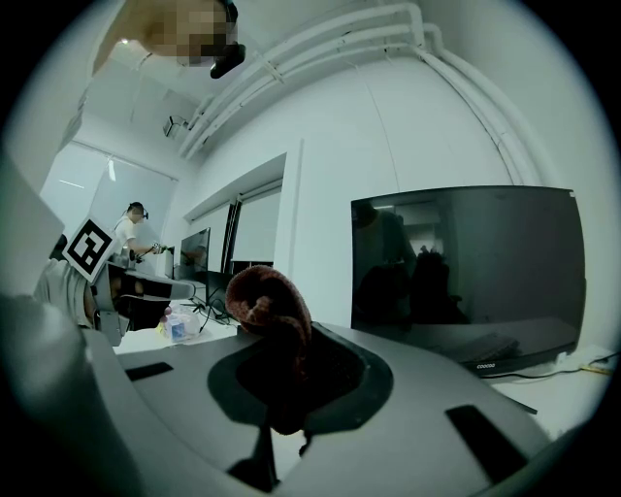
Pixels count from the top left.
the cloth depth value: 8.5 cm
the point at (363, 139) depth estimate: 60.1 cm
